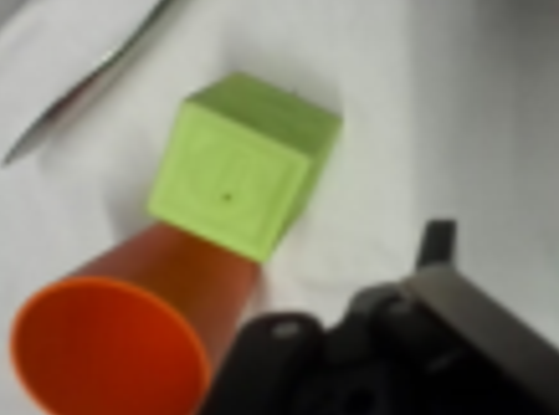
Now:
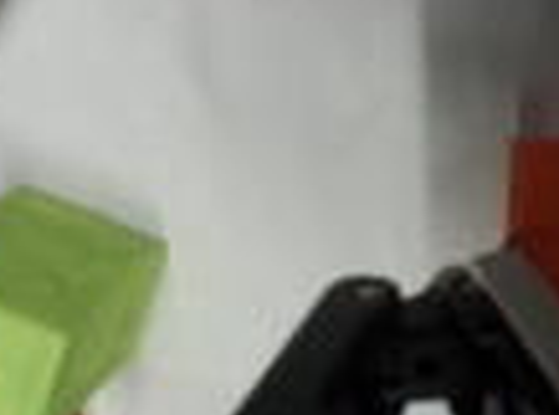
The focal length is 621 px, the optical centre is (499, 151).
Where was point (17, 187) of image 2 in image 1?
[234, 72]
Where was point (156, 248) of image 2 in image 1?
[337, 119]
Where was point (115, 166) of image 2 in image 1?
[311, 55]
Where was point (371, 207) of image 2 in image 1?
[503, 85]
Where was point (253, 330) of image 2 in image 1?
[404, 187]
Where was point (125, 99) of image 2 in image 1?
[326, 3]
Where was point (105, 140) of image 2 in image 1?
[306, 35]
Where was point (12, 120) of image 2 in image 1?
[237, 19]
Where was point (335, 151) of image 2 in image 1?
[480, 42]
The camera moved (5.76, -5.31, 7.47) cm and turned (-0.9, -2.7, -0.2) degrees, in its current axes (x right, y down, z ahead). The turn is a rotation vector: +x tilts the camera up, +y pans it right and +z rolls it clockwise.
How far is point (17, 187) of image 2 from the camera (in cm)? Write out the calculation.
Same point in image 1: (234, 72)
Lens distortion: small
With the camera's turn undone = (234, 72) rotated by (0.9, 2.7, 0.2) degrees = (268, 63)
Disparity in x = 268 - 17 = 251 px
Pixels from centre = 268 - 499 = -231 px
Depth = (focal length * move right - pixels from centre * move ahead) / disparity = (621 * 5.76 - (-231) * 7.47) / 251 = (3576.96 - (-1725.57)) / 251 = 5302.53 / 251 = 21.1 cm
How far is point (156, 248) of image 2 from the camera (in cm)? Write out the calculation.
Same point in image 1: (337, 119)
Lens distortion: small
With the camera's turn undone = (337, 119) rotated by (0.9, 2.7, 0.2) degrees = (368, 109)
Disparity in x = 368 - 156 = 212 px
Pixels from centre = 368 - 499 = -131 px
Depth = (focal length * move right - pixels from centre * move ahead) / disparity = (621 * 5.76 - (-131) * 7.47) / 212 = (3576.96 - (-978.57)) / 212 = 4555.53 / 212 = 21.5 cm
